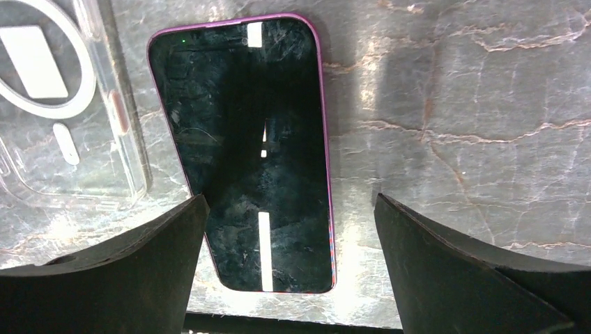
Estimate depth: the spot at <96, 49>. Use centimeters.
About 12.8 centimeters.
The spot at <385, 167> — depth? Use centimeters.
Somewhere near 14.4 centimeters.
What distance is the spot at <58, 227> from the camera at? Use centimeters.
18.0 centimeters, roughly.
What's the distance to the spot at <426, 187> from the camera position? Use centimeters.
That's 14.8 centimeters.
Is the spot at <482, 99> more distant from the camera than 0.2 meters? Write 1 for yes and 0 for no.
0
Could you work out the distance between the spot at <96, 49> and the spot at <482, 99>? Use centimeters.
Around 16.7 centimeters.
